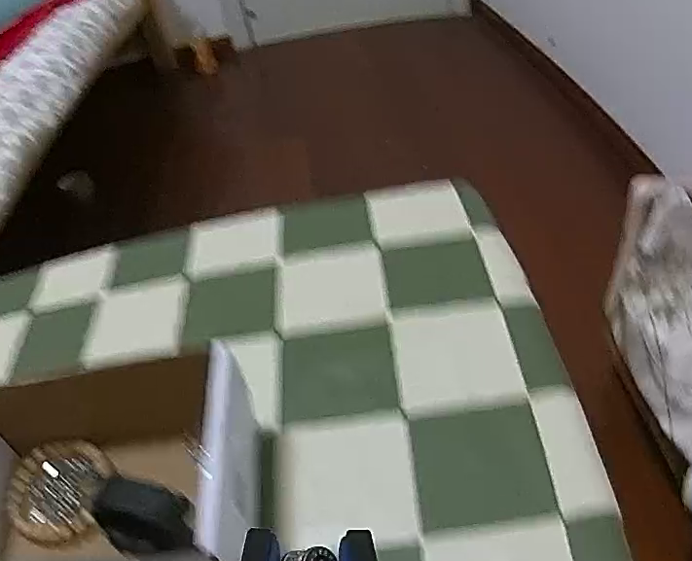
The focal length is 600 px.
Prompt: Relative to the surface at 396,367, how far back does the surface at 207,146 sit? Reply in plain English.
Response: 1.28m, approximately.

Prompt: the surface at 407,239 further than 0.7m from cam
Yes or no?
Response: No

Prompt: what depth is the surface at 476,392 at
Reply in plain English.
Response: About 0.35m from the camera.

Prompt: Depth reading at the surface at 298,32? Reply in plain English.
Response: About 2.26m from the camera.

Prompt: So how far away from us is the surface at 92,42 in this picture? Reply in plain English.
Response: 1.30m from the camera.

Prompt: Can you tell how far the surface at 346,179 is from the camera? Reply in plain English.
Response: 1.40m or so.

